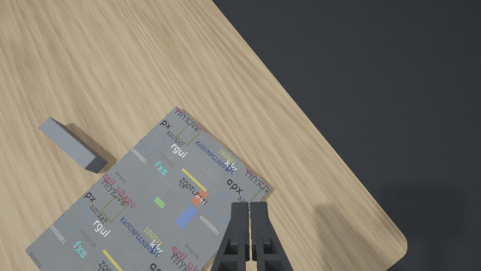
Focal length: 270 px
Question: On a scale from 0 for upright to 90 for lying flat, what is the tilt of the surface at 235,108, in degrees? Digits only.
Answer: 90

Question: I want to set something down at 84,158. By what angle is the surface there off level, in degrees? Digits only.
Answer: 0

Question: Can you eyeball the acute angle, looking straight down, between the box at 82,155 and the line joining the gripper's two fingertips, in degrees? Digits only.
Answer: 38

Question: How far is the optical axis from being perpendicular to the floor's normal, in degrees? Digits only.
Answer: 71

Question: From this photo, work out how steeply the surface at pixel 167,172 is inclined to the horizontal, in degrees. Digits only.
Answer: 0

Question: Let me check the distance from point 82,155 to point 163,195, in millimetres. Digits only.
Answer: 89

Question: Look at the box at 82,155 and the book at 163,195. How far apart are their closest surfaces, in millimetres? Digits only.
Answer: 11

